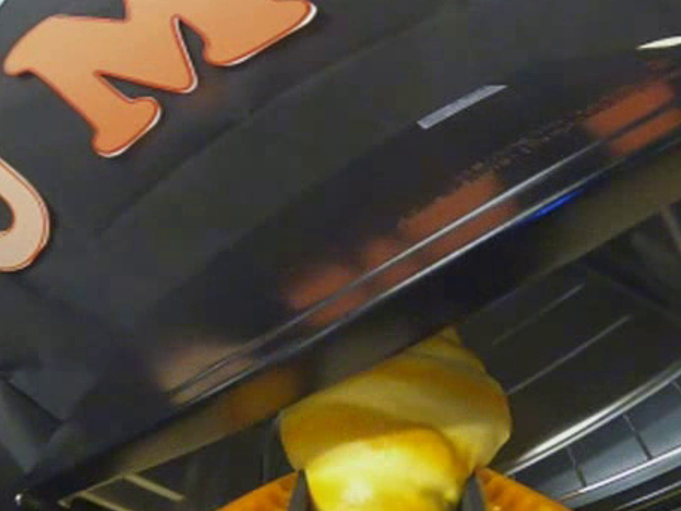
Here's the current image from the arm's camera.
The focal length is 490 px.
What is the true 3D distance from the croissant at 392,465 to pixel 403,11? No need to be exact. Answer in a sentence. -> As the crow flies, the croissant at 392,465 to pixel 403,11 is 61 centimetres.
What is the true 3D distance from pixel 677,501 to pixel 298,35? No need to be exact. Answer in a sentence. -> As the crow flies, pixel 677,501 to pixel 298,35 is 65 centimetres.
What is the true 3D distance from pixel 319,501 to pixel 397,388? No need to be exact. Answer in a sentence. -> As the crow flies, pixel 319,501 to pixel 397,388 is 4 centimetres.
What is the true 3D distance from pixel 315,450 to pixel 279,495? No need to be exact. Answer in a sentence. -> As the crow flies, pixel 315,450 to pixel 279,495 is 2 centimetres.
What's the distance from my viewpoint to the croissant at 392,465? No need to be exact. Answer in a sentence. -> The scene depth at the croissant at 392,465 is 11 centimetres.
